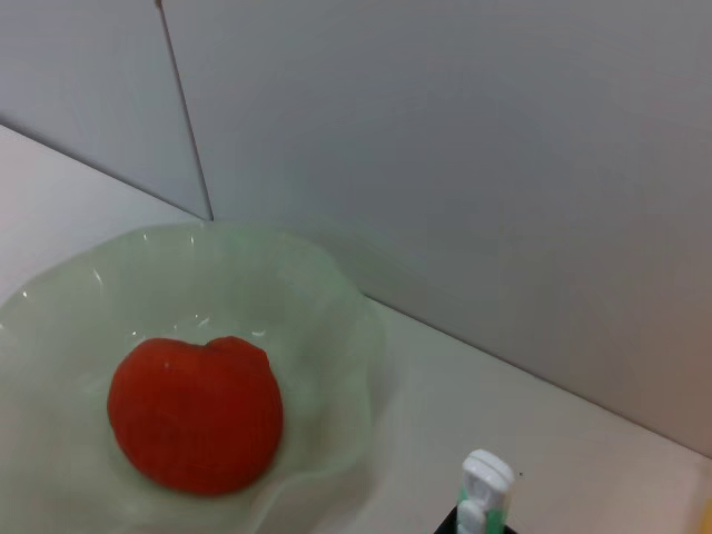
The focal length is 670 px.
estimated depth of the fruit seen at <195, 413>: 31.9 centimetres
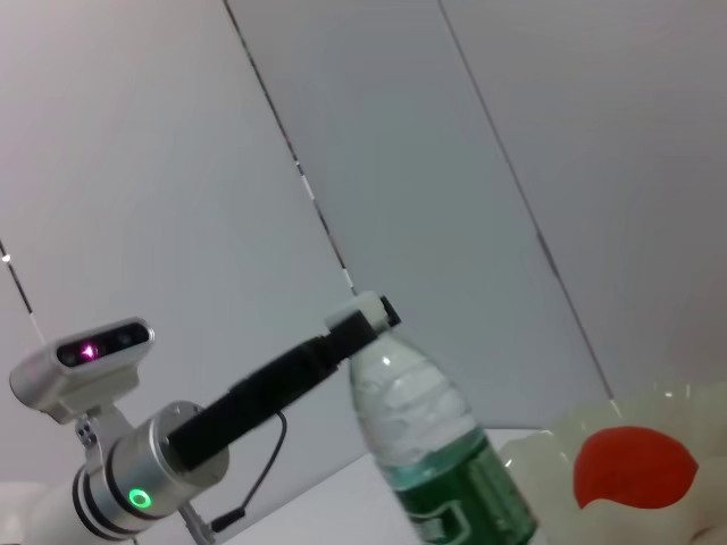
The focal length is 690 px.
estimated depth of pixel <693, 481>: 42.2 centimetres
